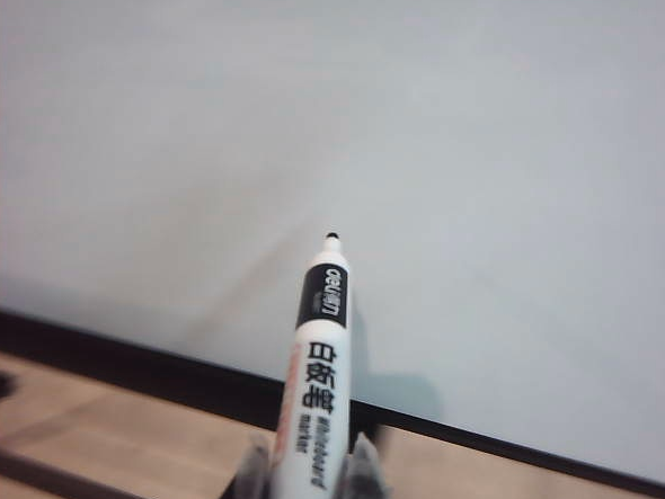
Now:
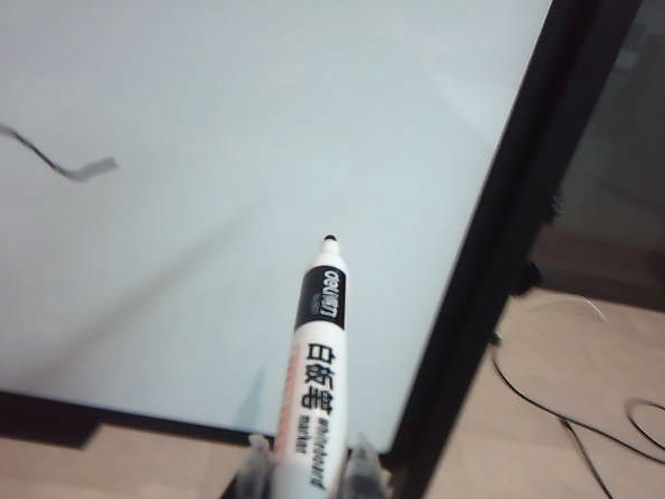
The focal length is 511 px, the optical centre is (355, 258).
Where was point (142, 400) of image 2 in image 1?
[415, 407]
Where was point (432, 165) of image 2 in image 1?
out of view
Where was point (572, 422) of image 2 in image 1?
out of view
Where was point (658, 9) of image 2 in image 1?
out of view
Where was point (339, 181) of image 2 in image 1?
out of view
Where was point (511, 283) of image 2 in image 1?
out of view
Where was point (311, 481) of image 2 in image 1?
on the gripper
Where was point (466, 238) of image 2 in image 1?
out of view
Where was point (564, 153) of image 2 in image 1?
out of view
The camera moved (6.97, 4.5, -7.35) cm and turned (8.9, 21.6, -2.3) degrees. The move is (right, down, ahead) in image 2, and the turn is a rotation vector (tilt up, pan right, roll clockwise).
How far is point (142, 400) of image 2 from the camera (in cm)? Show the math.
Same point in image 1: (415, 407)
Lens distortion: small
Corrected for the turn = (415, 407) rotated by (-8.9, -21.6, 2.3) degrees = (208, 504)
Disparity in y = 504 − 400 = 104 px
Pixels from centre = 504 − 258 = 246 px
Depth = (focal length × move down − pixels from centre × move ahead) ÷ disparity = (511 × 4.5 − 246 × (-7.35)) ÷ 104 = (2299.5 − (-1808.1)) ÷ 104 = 4107.6 ÷ 104 = 39.5 cm
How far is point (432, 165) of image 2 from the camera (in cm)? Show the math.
Same point in image 1: out of view, so can't triangulate
Depth by eye ≈ 30.0 cm
